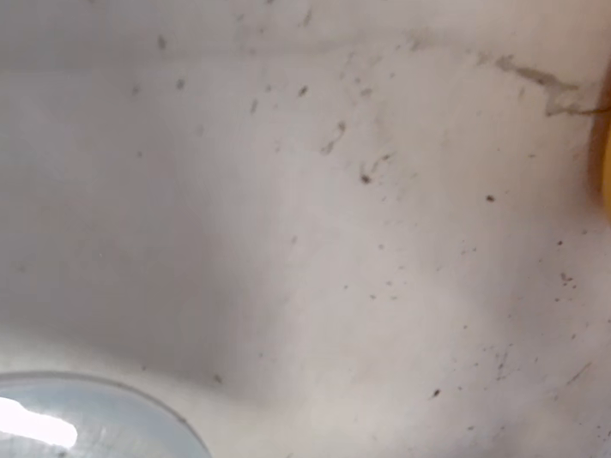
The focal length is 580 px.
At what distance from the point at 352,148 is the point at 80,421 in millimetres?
64

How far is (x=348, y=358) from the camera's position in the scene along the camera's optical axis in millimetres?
130

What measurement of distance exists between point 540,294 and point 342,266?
3.30 inches

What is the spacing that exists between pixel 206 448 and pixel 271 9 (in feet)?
0.245

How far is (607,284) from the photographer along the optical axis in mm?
207

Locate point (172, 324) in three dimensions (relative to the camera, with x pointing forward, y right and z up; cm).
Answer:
(9.4, -2.2, -1.5)

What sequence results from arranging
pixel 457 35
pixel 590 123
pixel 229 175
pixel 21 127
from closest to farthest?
pixel 21 127 < pixel 229 175 < pixel 457 35 < pixel 590 123

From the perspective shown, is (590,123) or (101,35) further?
(590,123)

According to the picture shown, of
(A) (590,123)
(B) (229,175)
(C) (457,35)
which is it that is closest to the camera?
(B) (229,175)

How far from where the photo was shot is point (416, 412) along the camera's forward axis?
15.8 cm

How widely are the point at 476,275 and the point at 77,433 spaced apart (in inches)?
4.02

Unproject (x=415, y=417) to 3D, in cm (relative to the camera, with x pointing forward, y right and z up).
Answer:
(15.9, 2.7, -4.7)

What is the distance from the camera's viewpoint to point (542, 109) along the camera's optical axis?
5.71 inches

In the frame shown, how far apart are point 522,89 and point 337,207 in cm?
5.1

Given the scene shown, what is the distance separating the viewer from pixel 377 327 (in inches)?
5.20

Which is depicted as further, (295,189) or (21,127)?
(295,189)

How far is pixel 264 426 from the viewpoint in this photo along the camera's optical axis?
119mm

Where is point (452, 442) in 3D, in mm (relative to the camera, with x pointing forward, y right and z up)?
(179, 41, -60)

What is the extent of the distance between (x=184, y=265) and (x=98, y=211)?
0.060 feet

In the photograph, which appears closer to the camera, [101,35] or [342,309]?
[101,35]

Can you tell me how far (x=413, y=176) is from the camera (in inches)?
4.81

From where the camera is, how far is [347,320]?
0.409ft

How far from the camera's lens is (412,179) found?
12.2cm
